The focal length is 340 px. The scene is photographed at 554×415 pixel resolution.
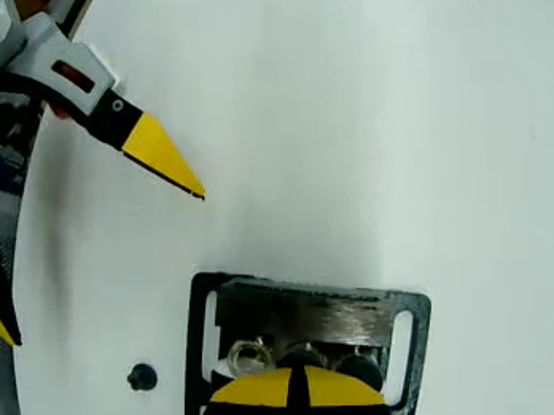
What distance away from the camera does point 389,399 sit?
0.164 m

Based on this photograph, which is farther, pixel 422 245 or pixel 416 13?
pixel 416 13

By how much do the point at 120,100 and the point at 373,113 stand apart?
14.5cm

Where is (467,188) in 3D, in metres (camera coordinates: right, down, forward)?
(0.115, -0.012, 0.181)

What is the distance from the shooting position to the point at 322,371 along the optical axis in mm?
109

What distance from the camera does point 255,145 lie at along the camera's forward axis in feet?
0.675

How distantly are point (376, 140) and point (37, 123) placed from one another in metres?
1.373

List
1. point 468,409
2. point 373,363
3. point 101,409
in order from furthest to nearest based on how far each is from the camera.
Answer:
point 101,409 → point 468,409 → point 373,363

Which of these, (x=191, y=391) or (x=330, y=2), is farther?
(x=330, y=2)

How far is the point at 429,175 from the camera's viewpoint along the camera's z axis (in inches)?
7.32

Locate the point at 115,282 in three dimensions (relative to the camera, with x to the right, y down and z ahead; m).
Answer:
(-0.109, 0.050, 0.205)

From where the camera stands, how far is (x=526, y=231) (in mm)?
169

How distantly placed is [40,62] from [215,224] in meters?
0.136

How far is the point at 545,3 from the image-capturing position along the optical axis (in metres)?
0.193

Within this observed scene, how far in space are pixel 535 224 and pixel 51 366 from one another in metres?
0.365

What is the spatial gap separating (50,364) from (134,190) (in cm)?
16.2

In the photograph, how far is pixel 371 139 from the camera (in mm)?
195

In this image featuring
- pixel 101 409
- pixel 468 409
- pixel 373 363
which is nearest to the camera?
pixel 373 363

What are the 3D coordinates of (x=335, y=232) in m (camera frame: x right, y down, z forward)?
(0.033, 0.015, 0.189)

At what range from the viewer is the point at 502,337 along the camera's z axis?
0.161 m

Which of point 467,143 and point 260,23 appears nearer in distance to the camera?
point 467,143

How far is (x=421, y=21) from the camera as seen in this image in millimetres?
206

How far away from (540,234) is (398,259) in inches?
3.96
